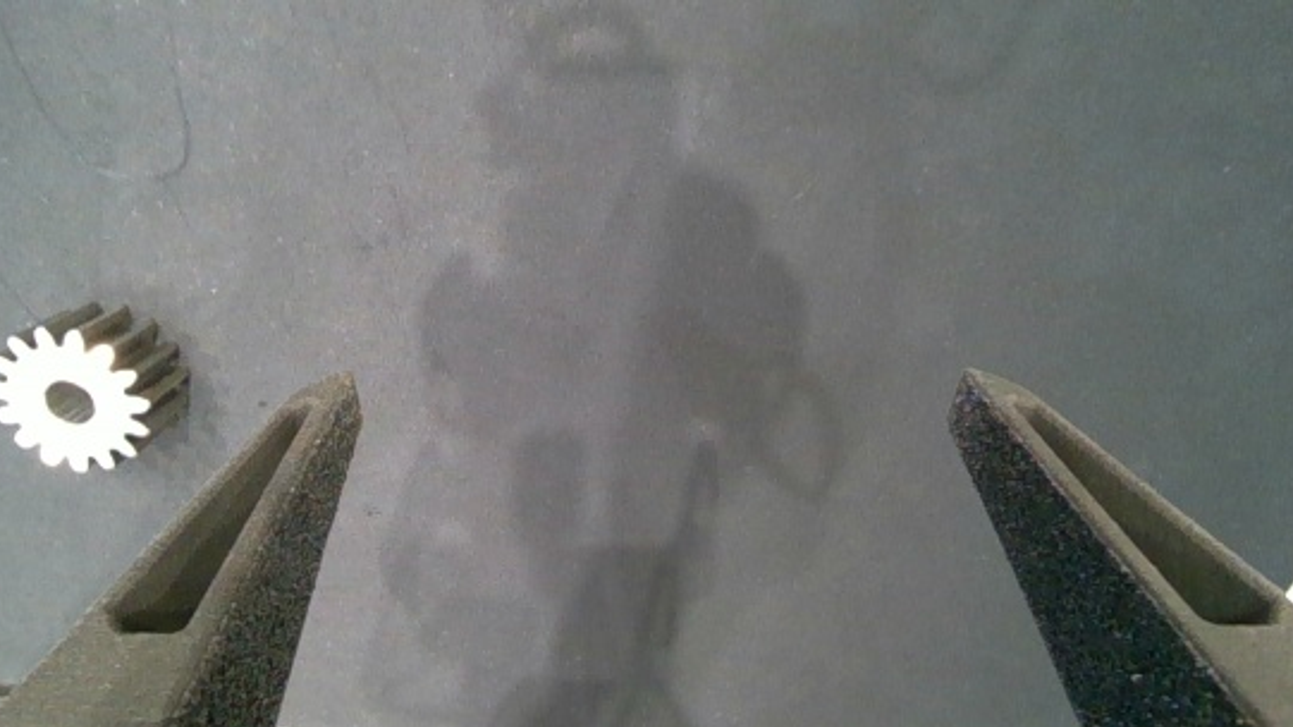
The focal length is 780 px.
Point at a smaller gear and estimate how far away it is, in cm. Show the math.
Pixel: (92, 386)
Edges: (57, 317), (123, 458)
Span in the image = √((123 - 57)² + (458 - 317)²) = 156 px
Real span ≈ 4.9 cm
Depth = focal length · real span / span in the image = 780 · 4.9 / 156 = 24.5 cm
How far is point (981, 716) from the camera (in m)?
0.351
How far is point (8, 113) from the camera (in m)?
0.241
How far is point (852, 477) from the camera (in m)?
0.299
